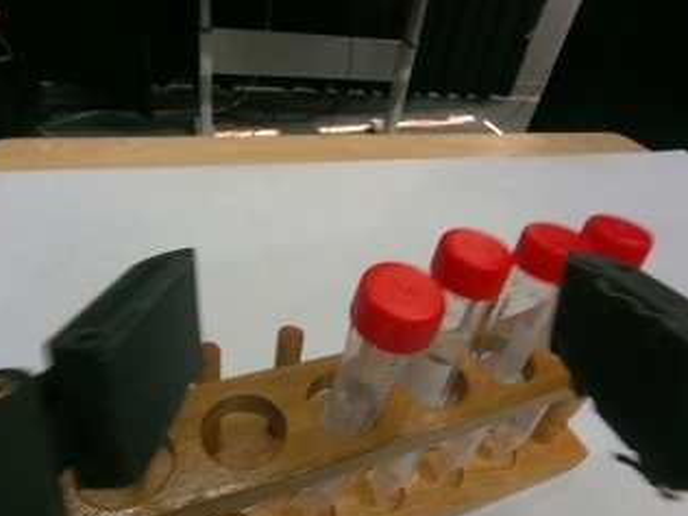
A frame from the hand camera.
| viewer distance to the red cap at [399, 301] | 9 cm |
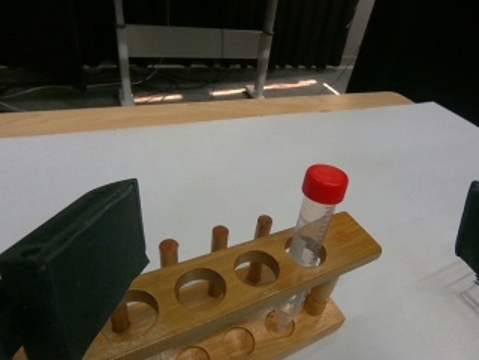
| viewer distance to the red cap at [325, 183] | 15 cm |
